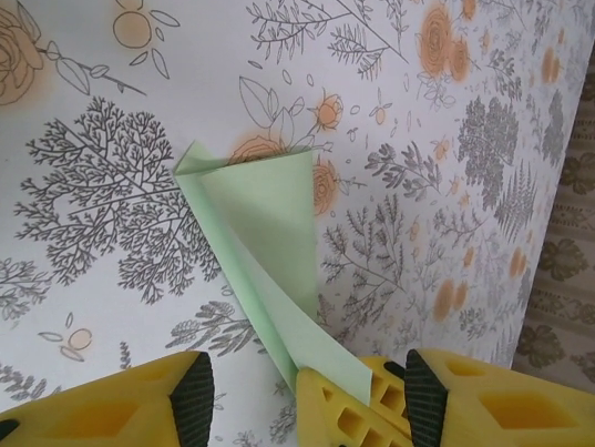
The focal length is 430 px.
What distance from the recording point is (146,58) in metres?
0.14

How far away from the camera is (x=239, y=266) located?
18.7 centimetres

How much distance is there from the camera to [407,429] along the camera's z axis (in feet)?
0.62

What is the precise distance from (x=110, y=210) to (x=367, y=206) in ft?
0.51

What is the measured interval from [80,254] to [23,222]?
0.065 ft

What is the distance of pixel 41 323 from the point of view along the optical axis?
134mm

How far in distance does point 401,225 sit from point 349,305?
69 mm

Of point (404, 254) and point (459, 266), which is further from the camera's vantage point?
point (459, 266)

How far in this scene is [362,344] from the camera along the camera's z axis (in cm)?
29.1

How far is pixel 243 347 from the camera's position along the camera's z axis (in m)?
0.20

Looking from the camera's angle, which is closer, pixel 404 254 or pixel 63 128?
pixel 63 128

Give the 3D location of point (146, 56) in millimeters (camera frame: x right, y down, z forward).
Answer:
(-50, -55, 140)

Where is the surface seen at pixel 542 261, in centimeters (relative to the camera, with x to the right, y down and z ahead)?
(39.1, 6.0, 68.4)

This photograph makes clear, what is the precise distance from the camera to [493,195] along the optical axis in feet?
1.41

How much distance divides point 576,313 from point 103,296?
0.70m

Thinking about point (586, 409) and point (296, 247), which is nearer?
point (586, 409)

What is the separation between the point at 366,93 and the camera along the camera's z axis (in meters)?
0.23

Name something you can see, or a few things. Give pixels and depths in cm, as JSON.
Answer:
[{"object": "paper", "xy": [264, 221], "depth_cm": 19.3}]
